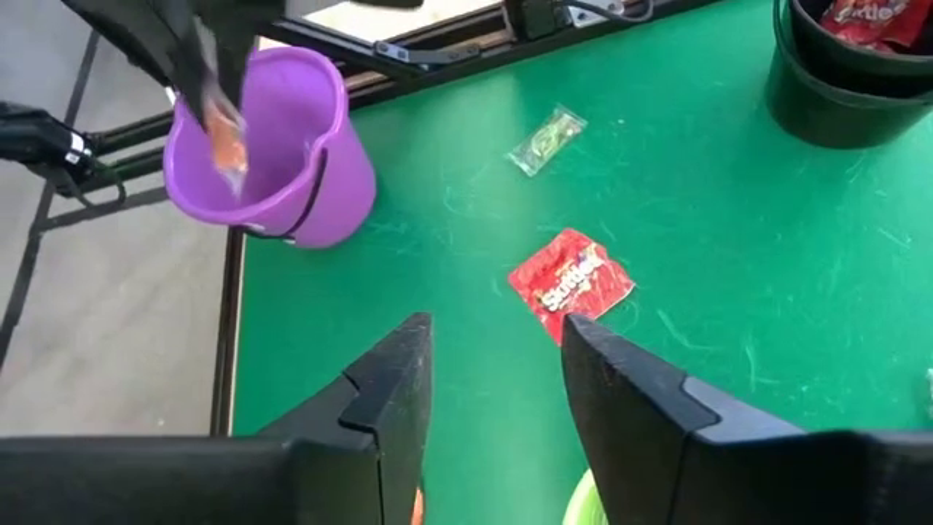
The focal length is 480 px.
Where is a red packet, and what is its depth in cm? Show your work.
Location: (569, 282)
Opposite edges: (533, 311), (607, 254)
Span in the image = √((607 − 533)² + (311 − 254)²) = 93 px
Actual span ≈ 7.7 cm
Depth = focal length × actual span / span in the image = 480 × 7.7 / 93 = 39.7 cm
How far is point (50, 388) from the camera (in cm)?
156.8
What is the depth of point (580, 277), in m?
0.388
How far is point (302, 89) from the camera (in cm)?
43.0
